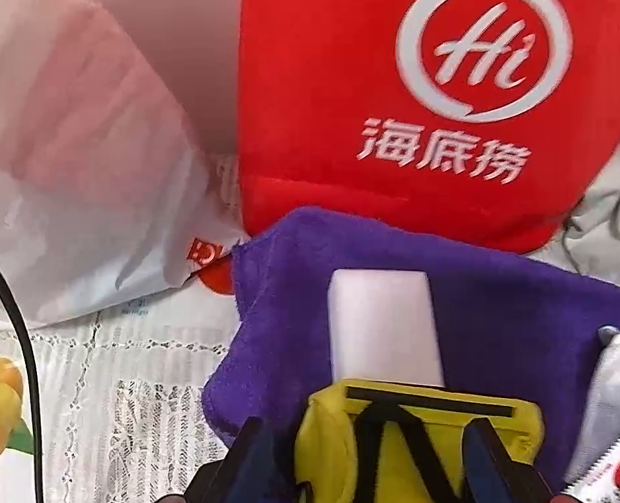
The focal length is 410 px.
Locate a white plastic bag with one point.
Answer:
(10, 96)

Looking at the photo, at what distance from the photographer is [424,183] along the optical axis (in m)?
0.232

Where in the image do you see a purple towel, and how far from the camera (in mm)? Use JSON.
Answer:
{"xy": [506, 319], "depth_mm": 243}

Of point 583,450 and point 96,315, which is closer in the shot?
point 583,450

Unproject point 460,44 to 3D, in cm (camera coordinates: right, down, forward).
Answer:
(6.4, -9.9, 16.2)

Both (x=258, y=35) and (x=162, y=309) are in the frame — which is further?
(x=162, y=309)

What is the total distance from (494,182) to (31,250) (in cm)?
24.7

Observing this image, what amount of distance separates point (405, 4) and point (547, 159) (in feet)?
0.415

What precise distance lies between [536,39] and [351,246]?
6.05 inches

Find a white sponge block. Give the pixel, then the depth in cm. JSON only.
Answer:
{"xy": [381, 327], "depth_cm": 18.9}

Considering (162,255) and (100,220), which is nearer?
(100,220)

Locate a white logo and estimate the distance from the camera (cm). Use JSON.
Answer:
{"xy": [439, 63], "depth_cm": 17.2}

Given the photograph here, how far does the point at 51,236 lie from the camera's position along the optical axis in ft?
0.496

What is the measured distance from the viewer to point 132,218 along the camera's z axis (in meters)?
0.190

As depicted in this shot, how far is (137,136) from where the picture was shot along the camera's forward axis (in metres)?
0.175

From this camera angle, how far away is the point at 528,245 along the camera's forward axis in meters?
0.271

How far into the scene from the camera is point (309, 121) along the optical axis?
205mm

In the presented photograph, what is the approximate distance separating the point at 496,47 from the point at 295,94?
9.9 centimetres

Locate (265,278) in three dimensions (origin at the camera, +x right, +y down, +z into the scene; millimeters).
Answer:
(-24, 14, 214)

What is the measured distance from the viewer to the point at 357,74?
18.2 centimetres

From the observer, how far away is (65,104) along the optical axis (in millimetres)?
128
